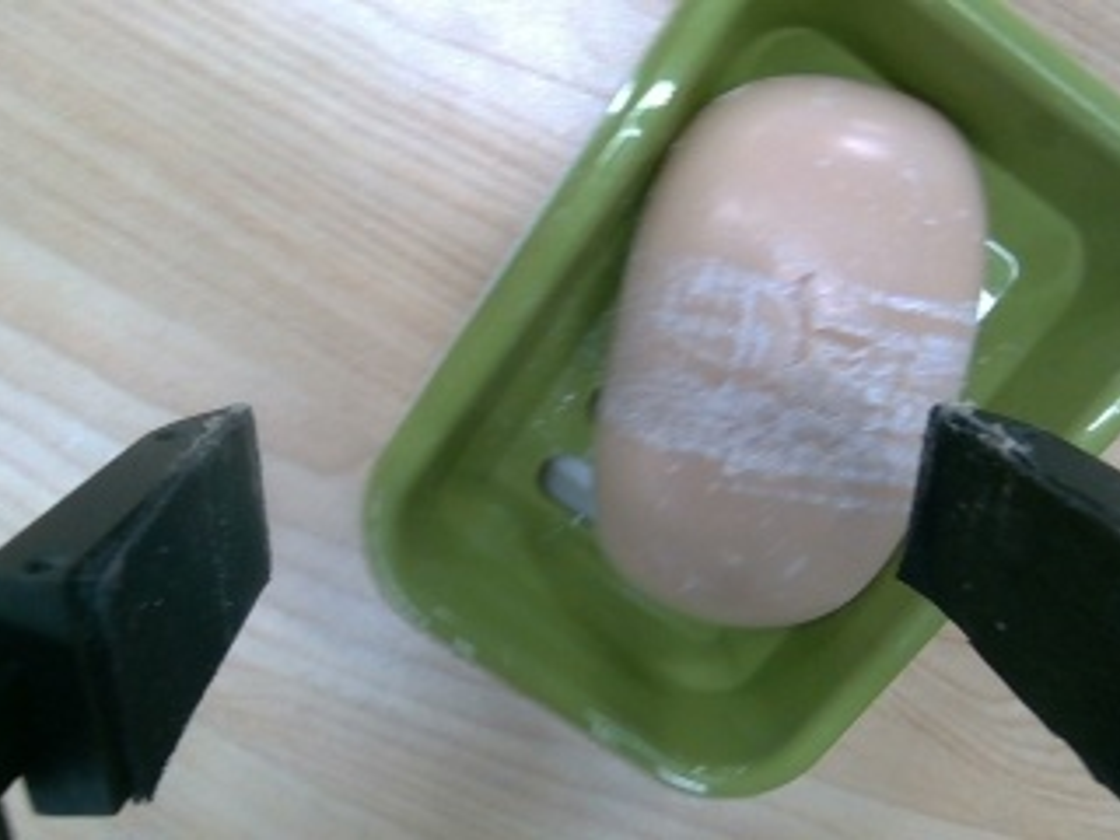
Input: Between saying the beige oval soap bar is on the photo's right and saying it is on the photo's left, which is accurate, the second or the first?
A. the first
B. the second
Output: A
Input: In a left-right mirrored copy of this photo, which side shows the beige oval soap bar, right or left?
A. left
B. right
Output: A
